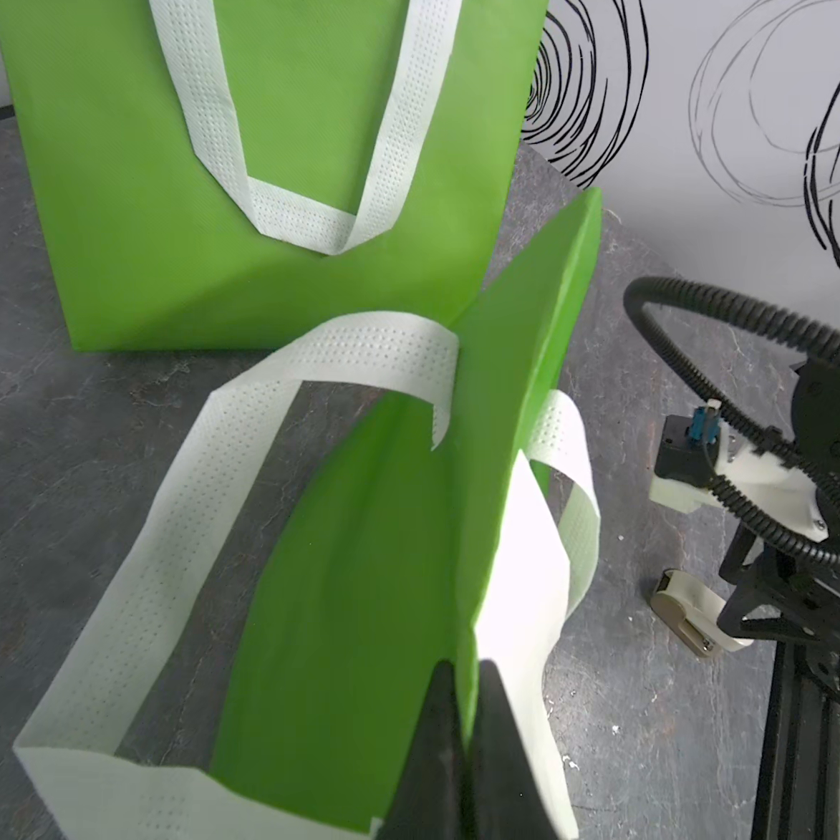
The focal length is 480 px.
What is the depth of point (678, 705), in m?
0.34
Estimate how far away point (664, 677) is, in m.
0.35
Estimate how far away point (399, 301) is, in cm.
31.5
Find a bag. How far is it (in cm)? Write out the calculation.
Location: (369, 80)
Edge pixels: (29, 165), (513, 165)
Size in the image = 513 − 29 = 484 px
True size ≈ 23.8 cm
Depth = focal length × true size ÷ size in the image = 480 × 23.8 ÷ 484 = 23.6 cm
